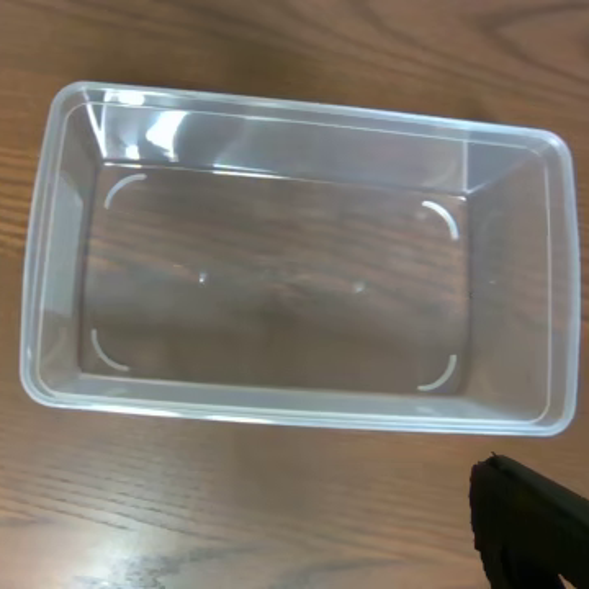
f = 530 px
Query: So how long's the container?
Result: 32.1 cm
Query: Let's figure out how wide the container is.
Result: 18.5 cm
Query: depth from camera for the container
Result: 40.6 cm
